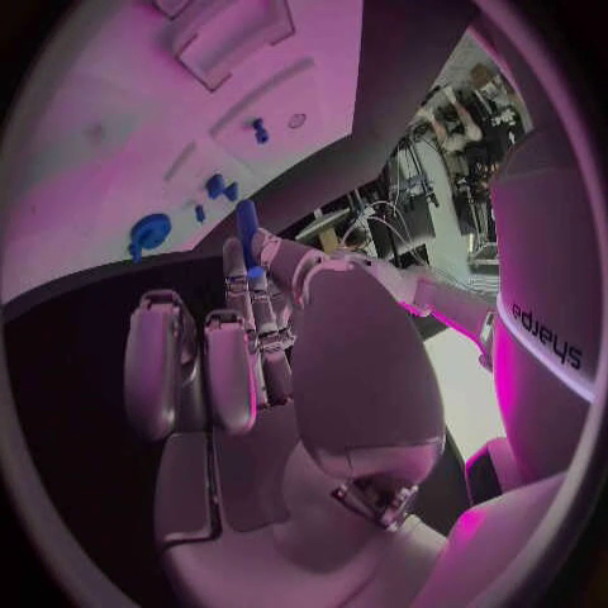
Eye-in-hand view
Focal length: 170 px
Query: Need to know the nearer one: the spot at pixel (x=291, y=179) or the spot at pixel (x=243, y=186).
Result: spot at pixel (x=243, y=186)
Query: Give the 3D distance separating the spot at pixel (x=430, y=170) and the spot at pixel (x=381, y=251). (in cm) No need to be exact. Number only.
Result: 201
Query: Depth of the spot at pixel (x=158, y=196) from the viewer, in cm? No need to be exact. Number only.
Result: 15
